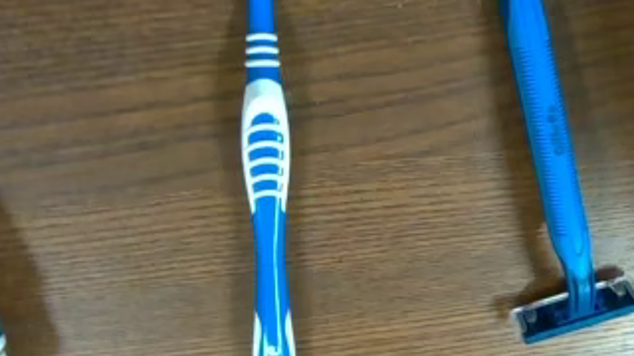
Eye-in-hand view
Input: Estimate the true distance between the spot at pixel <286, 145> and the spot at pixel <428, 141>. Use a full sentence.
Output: The spot at pixel <286, 145> and the spot at pixel <428, 141> sit about 4.4 cm from each other.
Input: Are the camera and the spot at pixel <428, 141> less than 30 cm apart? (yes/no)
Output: Yes
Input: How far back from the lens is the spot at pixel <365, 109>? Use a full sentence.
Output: The depth of the spot at pixel <365, 109> is 19.2 cm.
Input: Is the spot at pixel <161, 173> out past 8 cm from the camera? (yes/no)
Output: Yes
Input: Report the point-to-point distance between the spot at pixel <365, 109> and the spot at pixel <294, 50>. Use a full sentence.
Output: The estimated distance from the spot at pixel <294, 50> to the spot at pixel <365, 109> is 2.7 cm.
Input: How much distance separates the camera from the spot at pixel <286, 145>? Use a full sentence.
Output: The photo places the spot at pixel <286, 145> at a depth of 18.3 cm.
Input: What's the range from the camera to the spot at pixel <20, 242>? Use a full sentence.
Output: From where the picture was taken, the spot at pixel <20, 242> is about 20.1 cm away.
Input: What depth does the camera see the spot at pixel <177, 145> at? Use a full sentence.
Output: From where the picture was taken, the spot at pixel <177, 145> is about 19.4 cm away.
